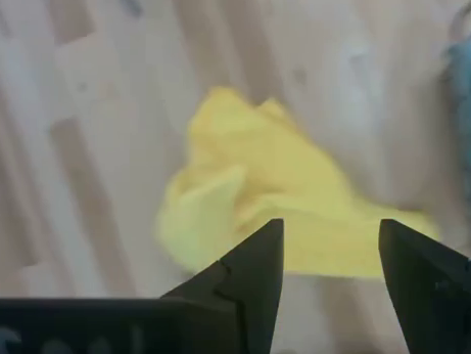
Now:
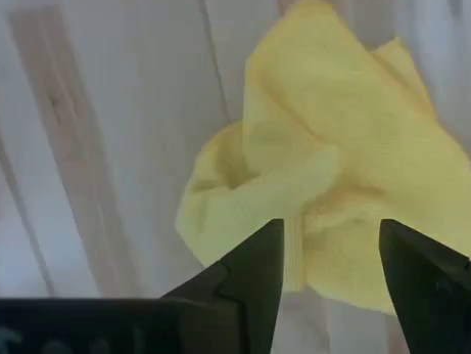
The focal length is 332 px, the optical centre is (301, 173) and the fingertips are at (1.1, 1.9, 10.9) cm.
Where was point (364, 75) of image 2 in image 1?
[257, 122]
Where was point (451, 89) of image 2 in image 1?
[310, 120]
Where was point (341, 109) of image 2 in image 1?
[248, 144]
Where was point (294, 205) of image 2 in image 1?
[224, 203]
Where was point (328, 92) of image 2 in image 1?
[238, 136]
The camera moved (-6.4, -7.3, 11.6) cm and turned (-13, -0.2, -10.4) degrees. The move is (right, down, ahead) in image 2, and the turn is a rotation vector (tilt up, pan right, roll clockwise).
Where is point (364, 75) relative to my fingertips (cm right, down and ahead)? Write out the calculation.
Same point in image 1: (257, 122)
Lens distortion: small
Without the rotation = (257, 122) rotated by (13, 0.2, 10.4) degrees = (273, 33)
Parallax in x = 273 - 364 = -91 px
Pixels from centre = 273 - 301 = -28 px
Depth = (focal length * move right - pixels from centre * move ahead) / parallax = (332 * (-6.4) - (-28) * 11.6) / (-91) = (-2124.8 - (-324.8)) / (-91) = -1800 / (-91) = 19.8 cm
Right of the camera = (x - centre x) * depth / focal length = (364 - 301) * 19.8 / 332 = 3.8 cm
Down from the camera = (y - centre y) * depth / focal length = (75 - 173) * 19.8 / 332 = -5.8 cm
Offset = (right, down, depth) - fingertips = (3.8, -5.8, 19.8) - (1.1, 1.9, 10.9) = (2.7, -7.7, 8.9) cm
Would closing now pinch that exact spot? no
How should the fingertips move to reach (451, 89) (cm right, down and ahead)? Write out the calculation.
Same point in image 1: (310, 120)
Lens distortion: small
Without the rotation = (310, 120) rotated by (13, 0.2, 10.4) degrees = (329, 42)
Parallax in x = 329 - 451 = -122 px
Pixels from centre = 329 - 301 = 28 px
Depth = (focal length * move right - pixels from centre * move ahead) / parallax = (332 * (-6.4) - 28 * 11.6) / (-122) = (-2124.8 - 324.8) / (-122) = -2449.6 / (-122) = 20.1 cm
Right of the camera = (x - centre x) * depth / focal length = (451 - 301) * 20.1 / 332 = 9.1 cm
Down from the camera = (y - centre y) * depth / focal length = (89 - 173) * 20.1 / 332 = -5.1 cm
Offset = (right, down, depth) - fingertips = (9.1, -5.1, 20.1) - (1.1, 1.9, 10.9) = (8.0, -7.0, 9.2) cm
Would closing now pinch that exact spot? no
